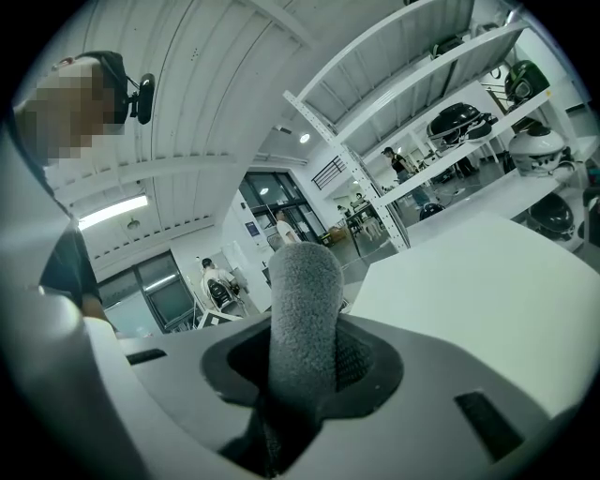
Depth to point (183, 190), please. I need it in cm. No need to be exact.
196 cm.

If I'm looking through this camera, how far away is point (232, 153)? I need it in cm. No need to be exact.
195 cm.

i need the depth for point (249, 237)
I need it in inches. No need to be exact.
149 in.

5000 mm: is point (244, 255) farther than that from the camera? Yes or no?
No.

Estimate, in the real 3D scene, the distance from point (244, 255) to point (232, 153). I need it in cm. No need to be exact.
222 cm.

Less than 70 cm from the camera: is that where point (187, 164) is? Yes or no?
No.

